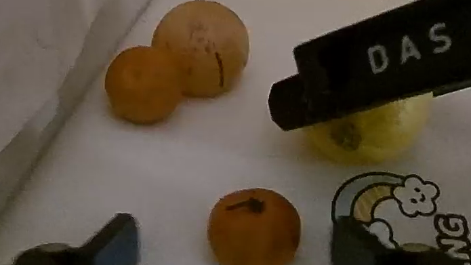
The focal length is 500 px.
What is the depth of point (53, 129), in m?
0.205
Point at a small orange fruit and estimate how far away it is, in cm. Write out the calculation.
Pixel: (254, 234)
Opposite edges: (207, 233), (301, 233)
Span in pixels = 301 - 207 = 94 px
Actual span ≈ 3.0 cm
Depth = focal length × actual span / span in pixels = 500 × 3.0 / 94 = 16.0 cm
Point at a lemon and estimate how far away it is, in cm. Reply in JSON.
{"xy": [373, 139], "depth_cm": 17.6}
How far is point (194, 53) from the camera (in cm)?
21.9
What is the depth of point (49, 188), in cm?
18.3
